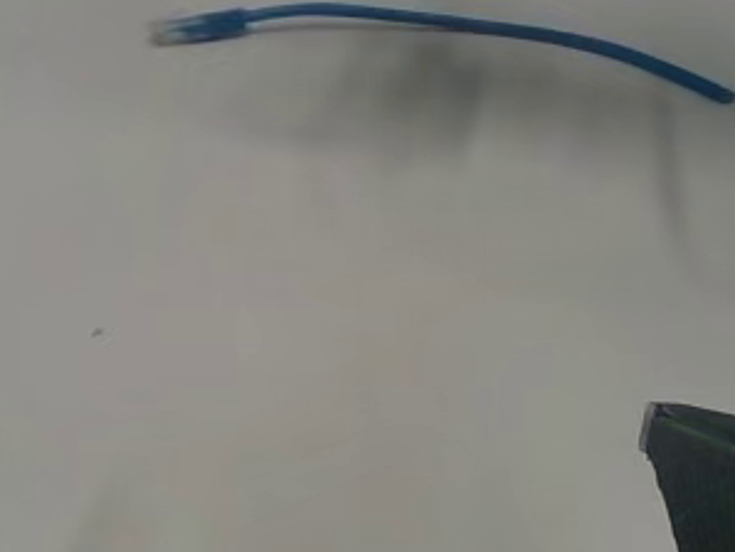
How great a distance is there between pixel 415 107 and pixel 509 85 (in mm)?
41

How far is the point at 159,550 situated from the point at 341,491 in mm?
42

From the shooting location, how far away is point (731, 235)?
0.313 meters

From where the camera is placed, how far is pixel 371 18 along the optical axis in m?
0.434

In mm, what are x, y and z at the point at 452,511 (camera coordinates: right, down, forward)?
(18, 50, 207)

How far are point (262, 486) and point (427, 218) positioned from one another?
12.4 centimetres

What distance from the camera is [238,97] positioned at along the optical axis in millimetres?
373

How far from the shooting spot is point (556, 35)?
1.376 ft

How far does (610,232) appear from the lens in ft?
1.012

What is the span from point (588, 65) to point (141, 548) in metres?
0.284

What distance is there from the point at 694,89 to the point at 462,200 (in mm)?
124

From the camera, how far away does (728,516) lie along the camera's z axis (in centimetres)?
9.0

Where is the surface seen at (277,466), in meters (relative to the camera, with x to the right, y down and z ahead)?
(-0.020, 0.043, 0.218)

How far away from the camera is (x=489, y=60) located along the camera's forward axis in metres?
0.405

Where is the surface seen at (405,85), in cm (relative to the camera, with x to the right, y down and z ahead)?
(1.4, -7.3, 38.5)

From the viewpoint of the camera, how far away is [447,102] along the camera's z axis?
0.375 metres

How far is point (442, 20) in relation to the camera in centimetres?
42.8
